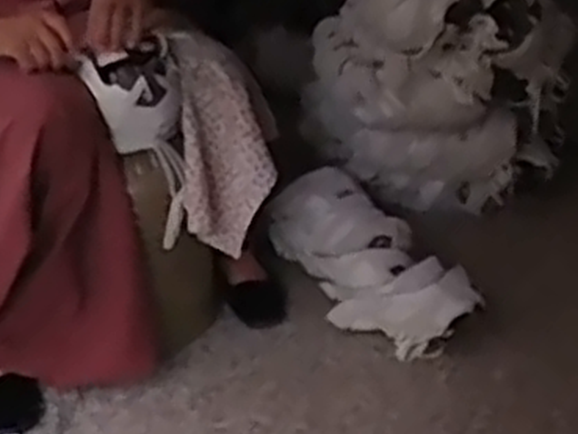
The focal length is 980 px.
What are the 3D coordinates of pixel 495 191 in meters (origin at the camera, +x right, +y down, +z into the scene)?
(0.385, -0.046, 1.794)

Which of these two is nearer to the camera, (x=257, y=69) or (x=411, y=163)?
(x=411, y=163)

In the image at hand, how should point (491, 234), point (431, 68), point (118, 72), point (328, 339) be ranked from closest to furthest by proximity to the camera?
point (118, 72) < point (328, 339) < point (431, 68) < point (491, 234)

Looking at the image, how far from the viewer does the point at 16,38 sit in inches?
50.68

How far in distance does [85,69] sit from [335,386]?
554 mm

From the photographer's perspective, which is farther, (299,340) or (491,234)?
(491,234)

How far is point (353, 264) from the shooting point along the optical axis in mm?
1495

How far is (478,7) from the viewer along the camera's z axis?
1638 mm

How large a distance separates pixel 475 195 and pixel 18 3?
0.862 m

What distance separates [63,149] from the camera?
1274 millimetres

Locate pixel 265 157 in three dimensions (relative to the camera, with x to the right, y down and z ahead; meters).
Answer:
(-0.032, -0.083, 1.360)

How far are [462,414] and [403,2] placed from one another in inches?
28.31

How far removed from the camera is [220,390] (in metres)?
1.400

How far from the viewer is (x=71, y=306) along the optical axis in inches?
52.77

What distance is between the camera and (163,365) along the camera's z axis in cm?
142.7

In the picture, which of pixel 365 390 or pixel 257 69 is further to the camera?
pixel 257 69

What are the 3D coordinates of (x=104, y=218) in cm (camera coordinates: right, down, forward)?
(-24.3, 0.1, 133.1)

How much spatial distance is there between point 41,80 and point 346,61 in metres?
0.613

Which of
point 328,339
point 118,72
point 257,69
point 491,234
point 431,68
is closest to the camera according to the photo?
point 118,72

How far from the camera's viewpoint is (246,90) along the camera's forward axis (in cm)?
137.9

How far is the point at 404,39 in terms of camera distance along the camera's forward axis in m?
1.646

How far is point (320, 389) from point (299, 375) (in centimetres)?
4.4

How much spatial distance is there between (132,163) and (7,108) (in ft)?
0.569
